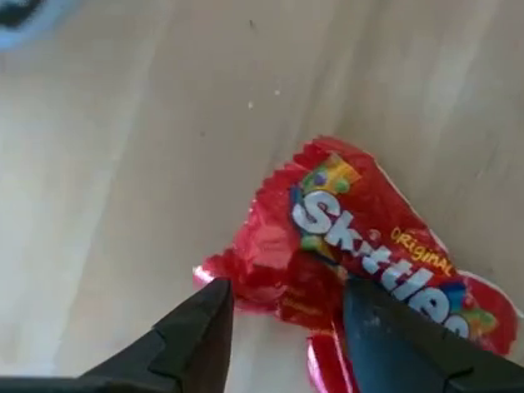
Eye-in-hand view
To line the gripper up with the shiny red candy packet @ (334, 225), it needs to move 0.4 inches to the right.
